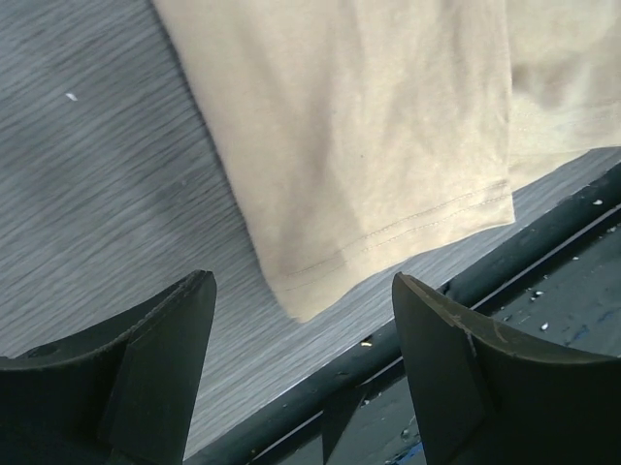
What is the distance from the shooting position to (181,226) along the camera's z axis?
164 millimetres

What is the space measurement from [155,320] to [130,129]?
0.288ft

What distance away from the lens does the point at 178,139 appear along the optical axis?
153mm

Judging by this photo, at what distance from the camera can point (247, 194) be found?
0.533 ft

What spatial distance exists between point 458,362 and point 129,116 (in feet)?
0.46

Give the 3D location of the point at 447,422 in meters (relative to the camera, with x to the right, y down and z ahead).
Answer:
(0.033, 0.045, 0.091)

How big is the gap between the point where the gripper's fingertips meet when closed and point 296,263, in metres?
0.02

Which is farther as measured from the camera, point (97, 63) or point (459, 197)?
point (459, 197)

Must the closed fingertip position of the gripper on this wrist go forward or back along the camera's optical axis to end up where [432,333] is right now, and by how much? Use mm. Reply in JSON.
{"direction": "back", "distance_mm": 48}

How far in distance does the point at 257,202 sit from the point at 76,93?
0.08 m

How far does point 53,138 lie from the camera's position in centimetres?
14.0

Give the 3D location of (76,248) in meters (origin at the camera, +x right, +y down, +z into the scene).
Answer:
(-0.097, 0.006, 0.155)

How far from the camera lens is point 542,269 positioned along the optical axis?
0.24m

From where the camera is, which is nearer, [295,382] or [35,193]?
[35,193]

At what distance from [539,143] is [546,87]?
2.7 centimetres

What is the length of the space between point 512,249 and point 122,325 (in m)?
0.23

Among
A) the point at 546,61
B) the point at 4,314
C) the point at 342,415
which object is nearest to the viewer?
the point at 4,314

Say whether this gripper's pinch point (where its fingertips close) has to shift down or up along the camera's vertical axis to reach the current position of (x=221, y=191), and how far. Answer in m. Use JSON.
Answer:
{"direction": "up", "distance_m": 0.037}

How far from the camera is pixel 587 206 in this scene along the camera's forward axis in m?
0.25

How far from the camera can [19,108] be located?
135mm

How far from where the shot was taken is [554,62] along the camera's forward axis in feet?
0.60

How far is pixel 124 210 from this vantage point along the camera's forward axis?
0.511 feet

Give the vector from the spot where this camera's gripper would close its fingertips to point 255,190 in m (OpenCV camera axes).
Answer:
(-0.020, -0.037, 0.012)

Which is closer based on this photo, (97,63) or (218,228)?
(97,63)

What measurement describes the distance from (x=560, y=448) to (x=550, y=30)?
19.1 centimetres

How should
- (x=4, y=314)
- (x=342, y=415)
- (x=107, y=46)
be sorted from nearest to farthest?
(x=107, y=46) < (x=4, y=314) < (x=342, y=415)

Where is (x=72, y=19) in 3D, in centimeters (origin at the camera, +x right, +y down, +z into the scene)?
(-8.3, -7.5, 13.1)
